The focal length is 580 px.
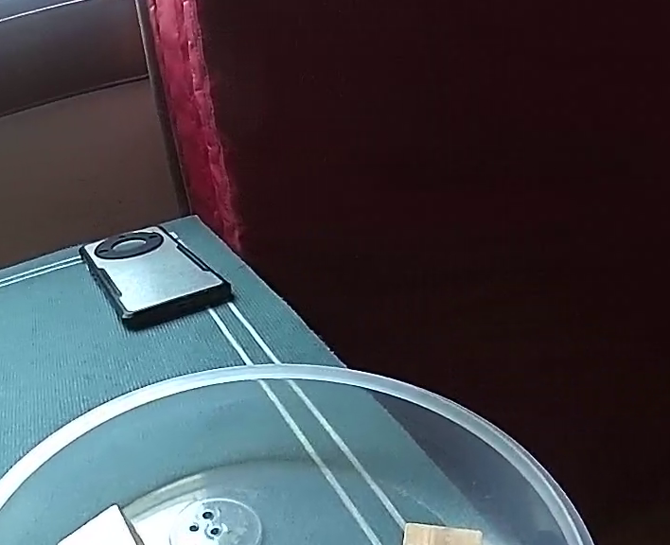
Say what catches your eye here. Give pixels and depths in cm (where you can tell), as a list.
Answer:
- dark phone (154, 277): 40.7 cm
- clear plastic bowl (552, 501)

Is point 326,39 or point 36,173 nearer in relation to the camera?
point 326,39

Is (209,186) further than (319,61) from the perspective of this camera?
Yes

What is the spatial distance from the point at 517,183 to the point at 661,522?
2.732ft

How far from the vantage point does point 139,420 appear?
0.23m

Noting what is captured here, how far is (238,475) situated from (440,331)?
37.3 centimetres

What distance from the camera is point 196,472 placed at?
0.24 metres

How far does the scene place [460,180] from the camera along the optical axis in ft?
1.75

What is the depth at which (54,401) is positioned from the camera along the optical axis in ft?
0.95

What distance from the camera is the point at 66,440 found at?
0.701 ft

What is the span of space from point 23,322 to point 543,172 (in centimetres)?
50.3

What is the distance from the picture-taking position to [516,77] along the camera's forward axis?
0.53 m

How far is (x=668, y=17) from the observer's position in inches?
24.27

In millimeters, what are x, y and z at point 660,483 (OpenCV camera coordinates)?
(706, 397, 1047)

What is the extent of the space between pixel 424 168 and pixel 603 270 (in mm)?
320

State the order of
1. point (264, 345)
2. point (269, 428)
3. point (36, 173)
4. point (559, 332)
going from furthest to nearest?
point (559, 332) > point (36, 173) > point (264, 345) > point (269, 428)

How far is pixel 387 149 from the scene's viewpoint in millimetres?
489

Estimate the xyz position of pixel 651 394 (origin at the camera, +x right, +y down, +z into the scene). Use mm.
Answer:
(537, 172, 867)
